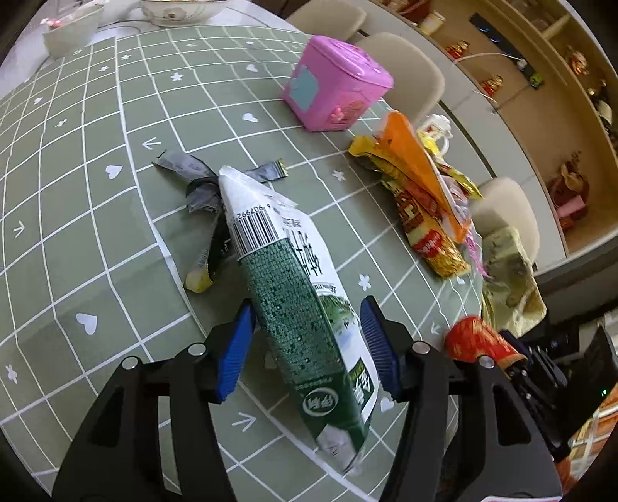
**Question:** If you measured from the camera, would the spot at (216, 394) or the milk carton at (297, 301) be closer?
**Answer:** the spot at (216, 394)

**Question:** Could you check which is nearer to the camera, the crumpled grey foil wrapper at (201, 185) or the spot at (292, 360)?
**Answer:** the spot at (292, 360)

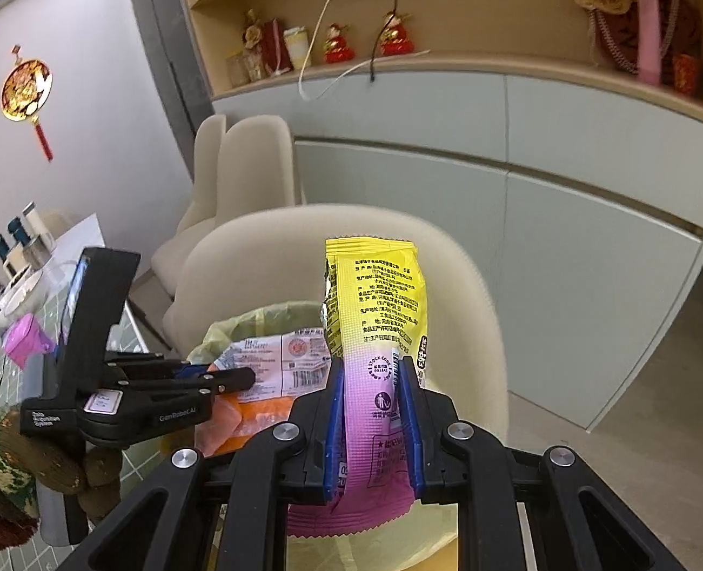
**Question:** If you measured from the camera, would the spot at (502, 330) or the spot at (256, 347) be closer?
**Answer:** the spot at (256, 347)

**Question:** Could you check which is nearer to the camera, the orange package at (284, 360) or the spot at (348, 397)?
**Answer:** the spot at (348, 397)

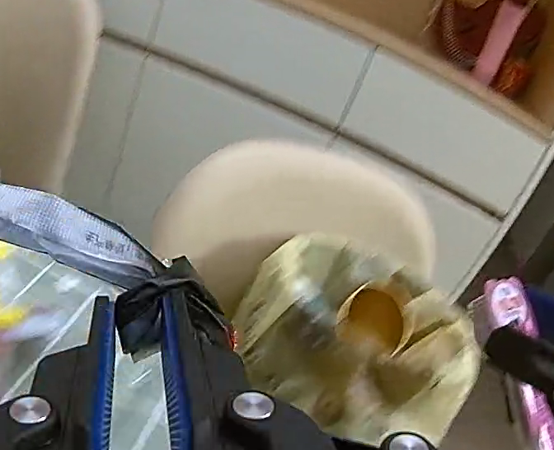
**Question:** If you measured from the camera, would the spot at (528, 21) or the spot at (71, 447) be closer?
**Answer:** the spot at (71, 447)

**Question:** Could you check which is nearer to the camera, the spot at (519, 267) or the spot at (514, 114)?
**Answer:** the spot at (514, 114)

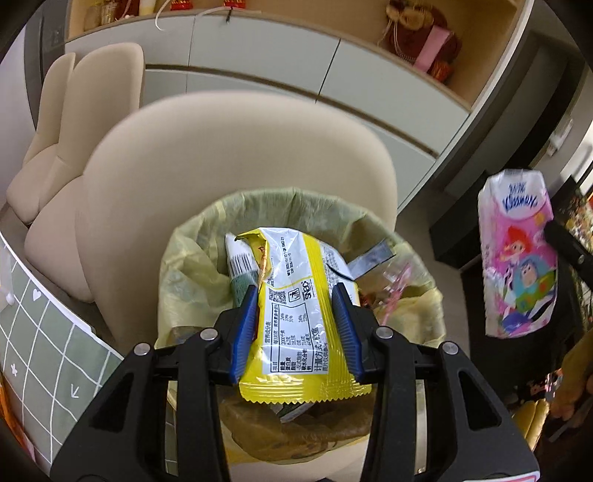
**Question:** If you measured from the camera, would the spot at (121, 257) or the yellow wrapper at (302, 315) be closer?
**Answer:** the yellow wrapper at (302, 315)

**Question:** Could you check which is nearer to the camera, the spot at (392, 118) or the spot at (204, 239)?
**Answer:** the spot at (204, 239)

